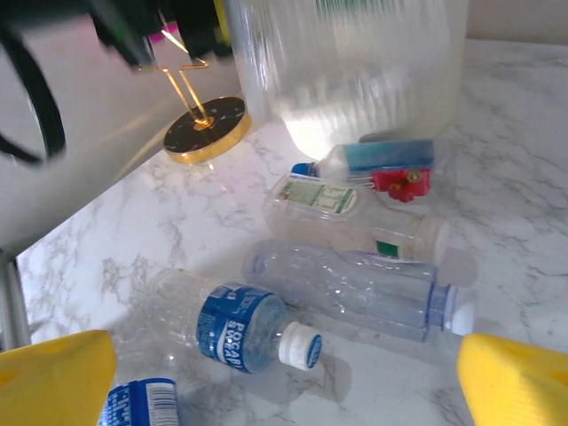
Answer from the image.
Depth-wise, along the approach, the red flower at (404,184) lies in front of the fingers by 23.3 cm.
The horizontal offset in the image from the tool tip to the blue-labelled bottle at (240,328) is 3.3 cm to the left.
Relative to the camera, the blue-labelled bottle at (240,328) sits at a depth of 24.8 cm.
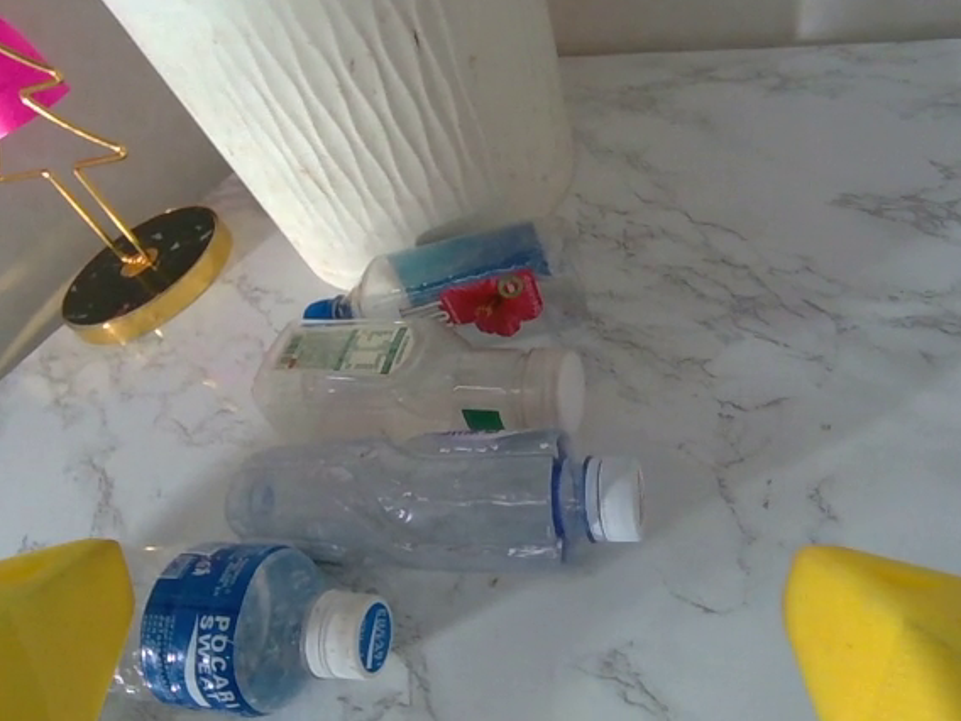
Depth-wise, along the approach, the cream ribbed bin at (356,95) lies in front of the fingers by 28.3 cm.
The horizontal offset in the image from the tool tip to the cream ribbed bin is 5.3 cm to the left.
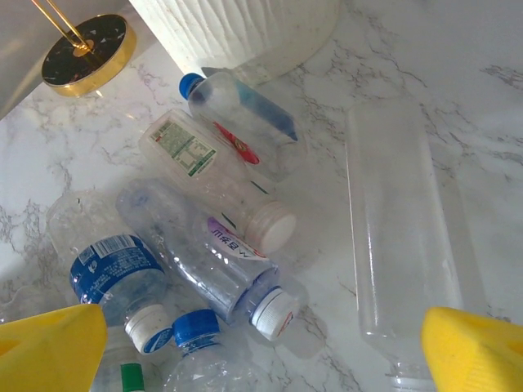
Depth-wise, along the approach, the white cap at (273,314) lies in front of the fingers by 8.9 cm.
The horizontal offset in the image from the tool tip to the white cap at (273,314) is 0.6 cm to the right.
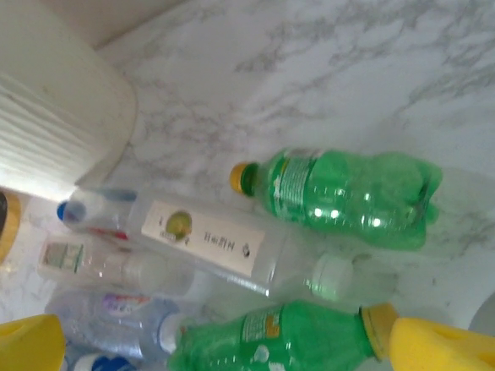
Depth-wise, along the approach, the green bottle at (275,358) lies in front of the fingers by 7.2 cm.
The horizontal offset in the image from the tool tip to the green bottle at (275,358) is 2.9 cm to the right.
